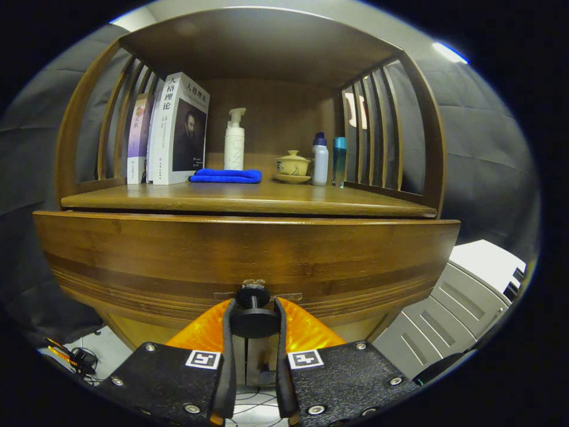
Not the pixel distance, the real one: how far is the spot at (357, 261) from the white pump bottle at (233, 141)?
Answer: 0.361 m
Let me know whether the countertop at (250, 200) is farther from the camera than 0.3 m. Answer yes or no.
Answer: No
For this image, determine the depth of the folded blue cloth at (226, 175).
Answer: 0.362 m
